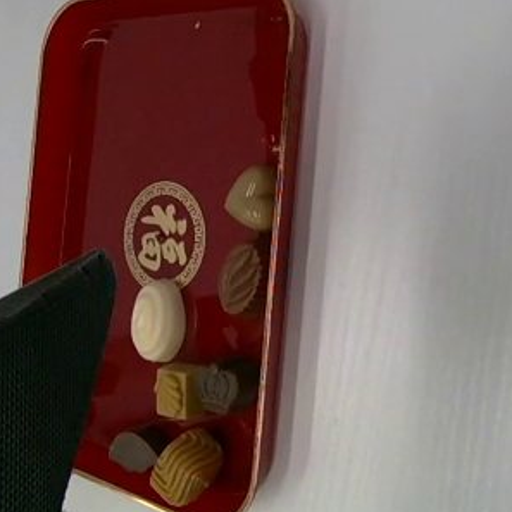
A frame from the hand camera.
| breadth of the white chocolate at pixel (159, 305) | 2.6 centimeters |
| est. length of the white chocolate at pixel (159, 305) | 3.7 centimeters |
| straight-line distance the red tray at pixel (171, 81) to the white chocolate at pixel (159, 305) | 10.9 centimeters |
